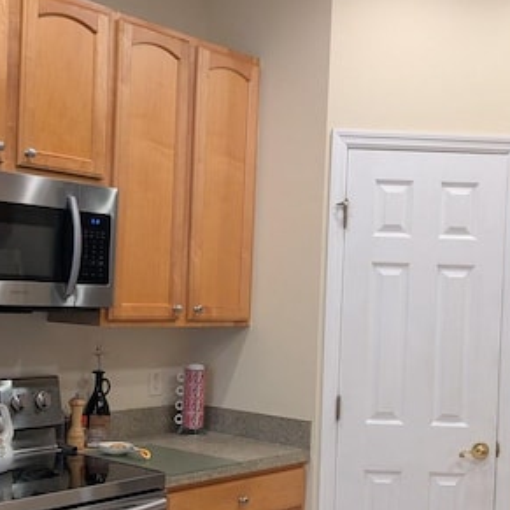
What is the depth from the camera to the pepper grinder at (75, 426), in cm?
317.2
